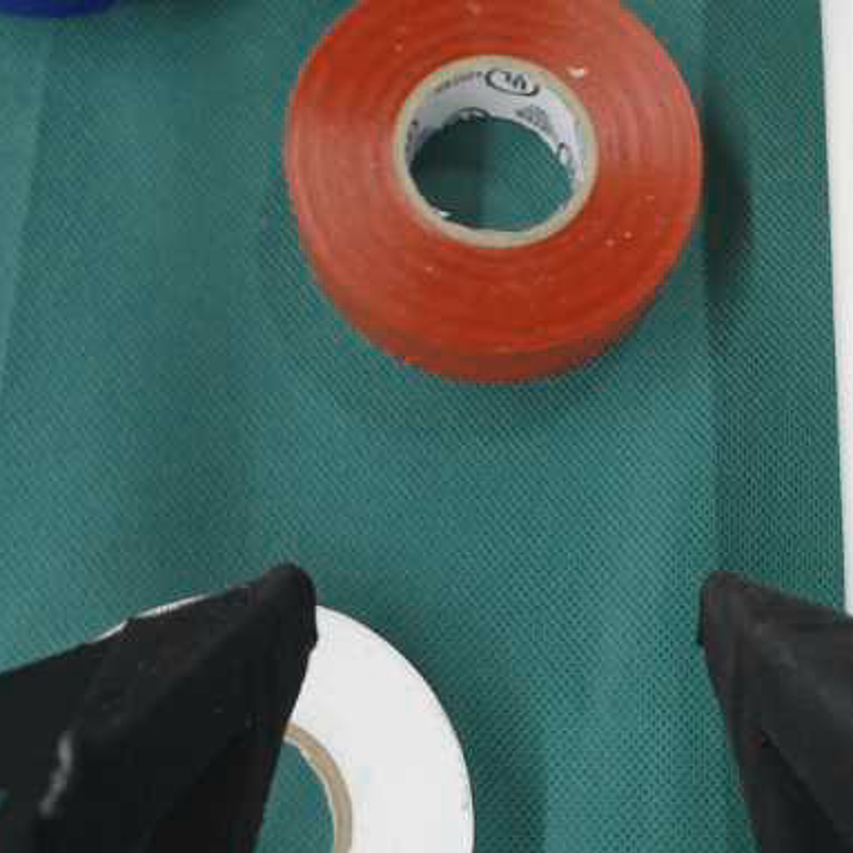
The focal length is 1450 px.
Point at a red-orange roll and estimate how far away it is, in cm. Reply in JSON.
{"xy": [486, 306], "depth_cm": 24.9}
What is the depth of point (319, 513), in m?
0.259
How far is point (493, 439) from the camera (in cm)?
26.4
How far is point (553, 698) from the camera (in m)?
0.256
